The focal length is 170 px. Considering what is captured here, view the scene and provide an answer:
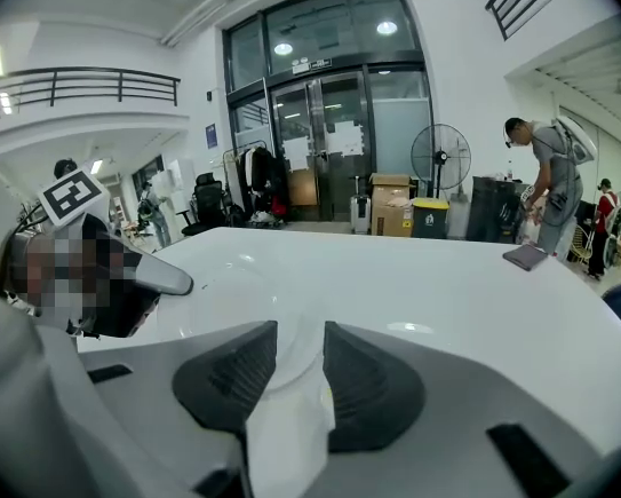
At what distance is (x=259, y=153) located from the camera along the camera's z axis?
240.8 cm

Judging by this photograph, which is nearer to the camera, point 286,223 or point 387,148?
point 387,148

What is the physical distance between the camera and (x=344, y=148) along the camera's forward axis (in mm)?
2461

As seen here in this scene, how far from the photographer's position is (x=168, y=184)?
2.976m

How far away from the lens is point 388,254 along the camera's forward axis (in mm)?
366

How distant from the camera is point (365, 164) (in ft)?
8.116

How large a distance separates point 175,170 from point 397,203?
13.776ft

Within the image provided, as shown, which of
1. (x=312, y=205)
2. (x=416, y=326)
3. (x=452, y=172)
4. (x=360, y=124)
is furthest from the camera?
(x=312, y=205)

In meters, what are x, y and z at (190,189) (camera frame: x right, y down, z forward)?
(-2.603, -1.265, 3.135)

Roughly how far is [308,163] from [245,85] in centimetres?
215.3

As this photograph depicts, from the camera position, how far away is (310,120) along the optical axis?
2.404 m

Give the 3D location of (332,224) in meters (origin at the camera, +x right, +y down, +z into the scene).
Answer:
(0.373, -0.409, 2.914)

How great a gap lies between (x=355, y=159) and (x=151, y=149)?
16.944 feet

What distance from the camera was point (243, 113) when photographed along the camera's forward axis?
266.4 centimetres

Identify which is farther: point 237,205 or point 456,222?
point 237,205

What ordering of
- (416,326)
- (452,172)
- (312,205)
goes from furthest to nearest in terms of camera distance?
(312,205) → (452,172) → (416,326)

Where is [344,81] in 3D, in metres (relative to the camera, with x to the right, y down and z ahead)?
(0.560, -2.558, 1.967)

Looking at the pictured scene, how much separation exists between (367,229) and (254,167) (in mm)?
1902

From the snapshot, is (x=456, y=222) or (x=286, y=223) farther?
(x=286, y=223)

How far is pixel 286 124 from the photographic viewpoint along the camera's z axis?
2537 millimetres

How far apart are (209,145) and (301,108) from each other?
193.6 cm

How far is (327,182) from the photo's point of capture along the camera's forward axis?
2.794 meters

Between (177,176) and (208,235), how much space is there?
3649 millimetres
